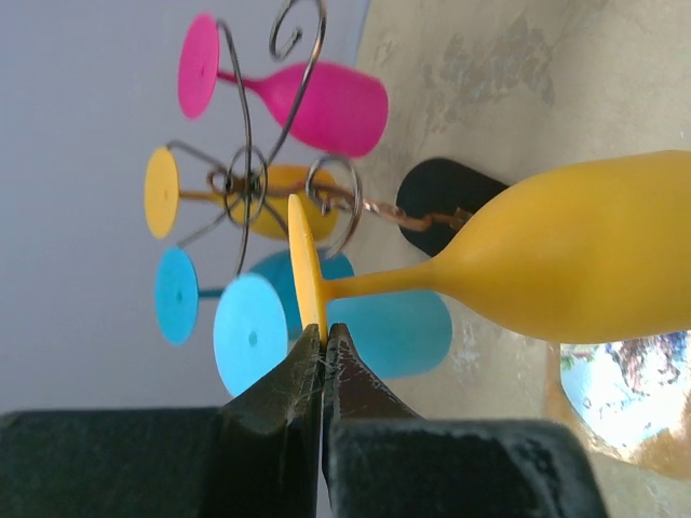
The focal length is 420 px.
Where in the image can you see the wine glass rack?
(251, 185)

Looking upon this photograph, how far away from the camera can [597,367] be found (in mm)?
413

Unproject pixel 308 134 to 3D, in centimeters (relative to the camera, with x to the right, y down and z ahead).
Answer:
(-3.8, -11.3, 37.1)

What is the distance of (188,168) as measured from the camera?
1.946 ft

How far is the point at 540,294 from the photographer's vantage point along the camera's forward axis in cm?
15.3

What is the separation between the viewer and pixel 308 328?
13.8 centimetres

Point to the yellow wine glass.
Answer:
[561,276]

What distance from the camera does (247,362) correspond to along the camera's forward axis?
0.826ft

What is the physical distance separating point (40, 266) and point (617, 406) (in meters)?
0.669

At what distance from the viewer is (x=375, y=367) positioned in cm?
30.2

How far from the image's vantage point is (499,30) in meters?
0.496

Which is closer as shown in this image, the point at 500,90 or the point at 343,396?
the point at 343,396

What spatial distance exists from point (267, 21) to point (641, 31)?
1.498ft

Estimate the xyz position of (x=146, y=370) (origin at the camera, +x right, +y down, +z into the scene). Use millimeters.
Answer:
(-321, 169, 654)

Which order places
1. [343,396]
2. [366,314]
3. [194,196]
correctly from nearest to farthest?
[343,396]
[366,314]
[194,196]

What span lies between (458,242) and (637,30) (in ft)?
1.276

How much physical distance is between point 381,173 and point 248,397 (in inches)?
22.58

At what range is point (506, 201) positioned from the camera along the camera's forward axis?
0.165 meters

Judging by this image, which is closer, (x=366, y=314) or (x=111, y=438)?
(x=111, y=438)

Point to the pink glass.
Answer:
(324, 107)
